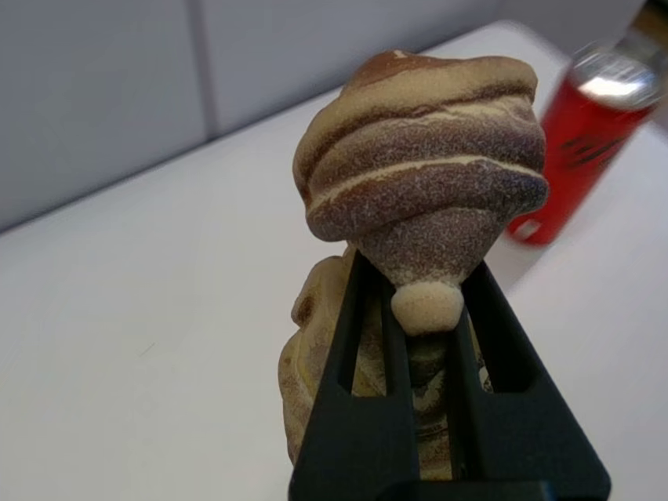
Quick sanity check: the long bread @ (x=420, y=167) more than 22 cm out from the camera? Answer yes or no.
No
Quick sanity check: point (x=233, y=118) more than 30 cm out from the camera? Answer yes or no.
Yes
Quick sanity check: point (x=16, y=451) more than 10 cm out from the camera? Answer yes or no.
Yes
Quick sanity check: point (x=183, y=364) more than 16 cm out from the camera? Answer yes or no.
Yes
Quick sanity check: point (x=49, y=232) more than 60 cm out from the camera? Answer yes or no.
No
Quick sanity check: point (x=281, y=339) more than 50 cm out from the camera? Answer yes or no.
No
